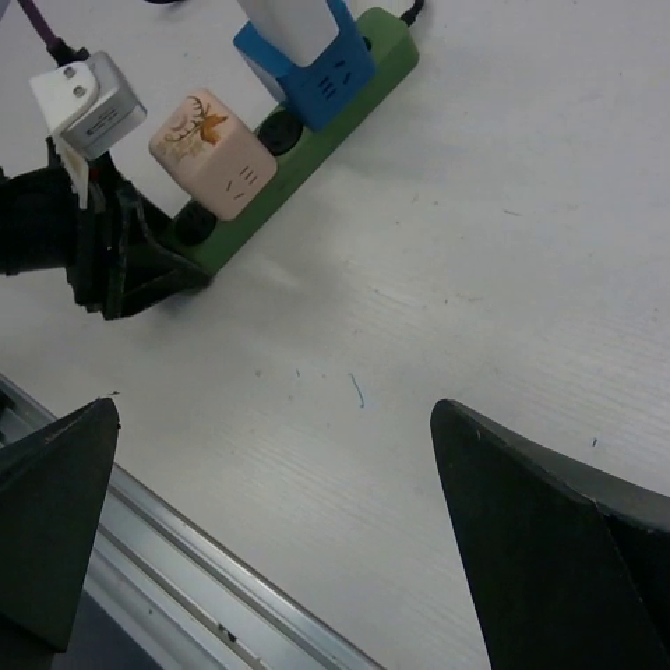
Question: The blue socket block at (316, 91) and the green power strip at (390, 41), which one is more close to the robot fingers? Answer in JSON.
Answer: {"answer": "blue socket block"}

